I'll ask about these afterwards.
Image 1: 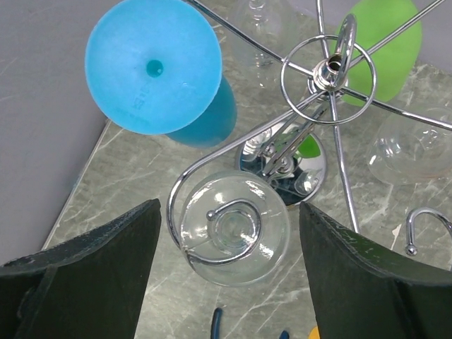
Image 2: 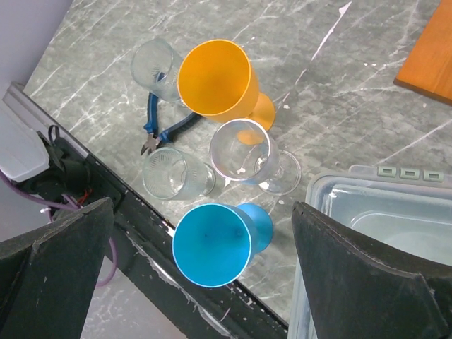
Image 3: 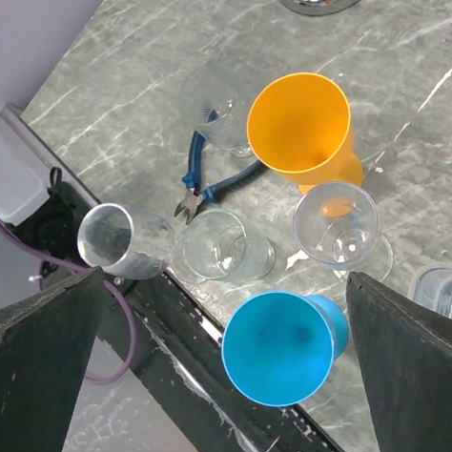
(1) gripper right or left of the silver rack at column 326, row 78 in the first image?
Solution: left
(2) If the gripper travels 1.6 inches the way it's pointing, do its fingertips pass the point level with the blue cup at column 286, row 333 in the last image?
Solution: No.
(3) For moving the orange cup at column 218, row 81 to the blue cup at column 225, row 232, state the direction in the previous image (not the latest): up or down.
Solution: down
